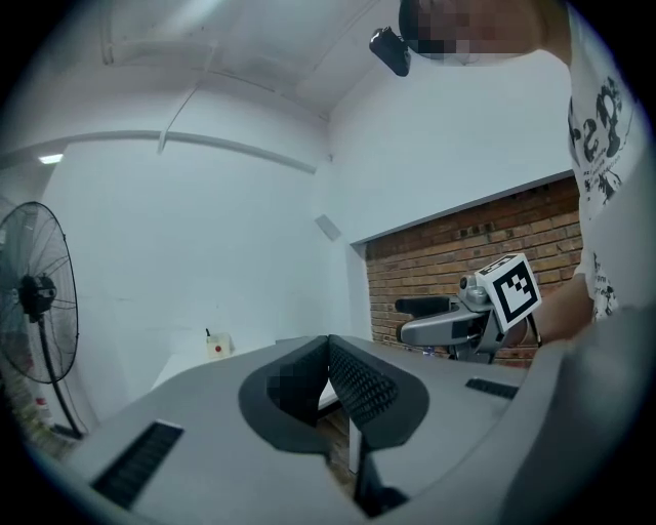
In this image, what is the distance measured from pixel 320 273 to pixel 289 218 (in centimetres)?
50.3

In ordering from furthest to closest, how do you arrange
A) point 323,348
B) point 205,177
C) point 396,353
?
point 205,177
point 323,348
point 396,353

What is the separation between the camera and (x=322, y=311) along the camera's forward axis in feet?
3.99

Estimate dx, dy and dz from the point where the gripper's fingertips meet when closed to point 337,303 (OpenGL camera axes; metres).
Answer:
(0.067, -0.291, -1.159)

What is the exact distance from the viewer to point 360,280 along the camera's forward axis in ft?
4.27

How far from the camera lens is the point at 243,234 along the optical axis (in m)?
0.95

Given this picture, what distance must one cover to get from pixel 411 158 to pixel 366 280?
102.2 cm

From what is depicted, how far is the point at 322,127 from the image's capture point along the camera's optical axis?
1.54m

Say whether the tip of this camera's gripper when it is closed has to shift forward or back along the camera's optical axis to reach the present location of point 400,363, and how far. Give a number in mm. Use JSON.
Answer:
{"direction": "back", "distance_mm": 45}

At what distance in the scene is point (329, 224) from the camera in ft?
4.14

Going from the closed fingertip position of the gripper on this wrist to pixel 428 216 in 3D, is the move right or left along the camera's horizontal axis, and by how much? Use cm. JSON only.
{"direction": "right", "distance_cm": 59.0}

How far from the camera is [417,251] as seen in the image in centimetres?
99.2

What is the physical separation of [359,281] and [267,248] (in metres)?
0.78

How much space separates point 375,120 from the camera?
1.08 m

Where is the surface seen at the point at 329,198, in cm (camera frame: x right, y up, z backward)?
(0.6, 53.9, -125.5)

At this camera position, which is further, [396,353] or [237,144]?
[237,144]

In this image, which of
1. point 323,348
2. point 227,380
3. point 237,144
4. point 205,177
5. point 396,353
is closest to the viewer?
point 227,380

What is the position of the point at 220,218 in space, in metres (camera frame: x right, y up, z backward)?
(-0.702, 0.281, -0.872)

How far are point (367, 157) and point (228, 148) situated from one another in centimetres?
114.2

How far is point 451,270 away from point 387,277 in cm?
47.2

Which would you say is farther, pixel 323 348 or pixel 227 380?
pixel 323 348

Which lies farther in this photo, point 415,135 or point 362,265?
point 362,265

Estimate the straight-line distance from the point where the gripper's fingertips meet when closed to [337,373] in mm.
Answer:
29

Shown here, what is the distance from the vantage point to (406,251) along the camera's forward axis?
1.06m

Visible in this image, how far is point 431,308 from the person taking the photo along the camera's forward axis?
227mm

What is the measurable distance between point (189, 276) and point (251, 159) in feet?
3.24

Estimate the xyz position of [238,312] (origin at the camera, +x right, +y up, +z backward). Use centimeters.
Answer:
(-56.0, -31.2, -85.6)
